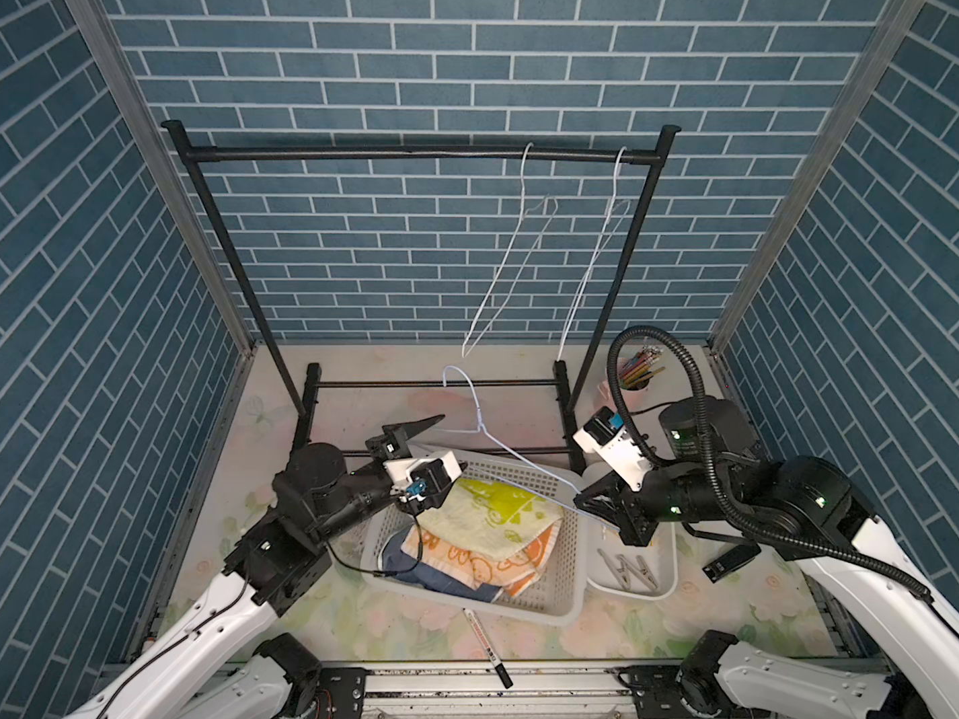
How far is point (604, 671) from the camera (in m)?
0.789
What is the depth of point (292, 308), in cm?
118.4
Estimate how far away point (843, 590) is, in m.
0.419
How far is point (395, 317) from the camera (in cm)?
122.2
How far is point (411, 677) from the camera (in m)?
0.780
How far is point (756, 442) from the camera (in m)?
0.469
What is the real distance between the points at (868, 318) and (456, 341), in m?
0.827
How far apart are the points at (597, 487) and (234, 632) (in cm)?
40.9
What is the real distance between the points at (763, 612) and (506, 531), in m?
0.455
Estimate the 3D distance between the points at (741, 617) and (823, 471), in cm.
53.3
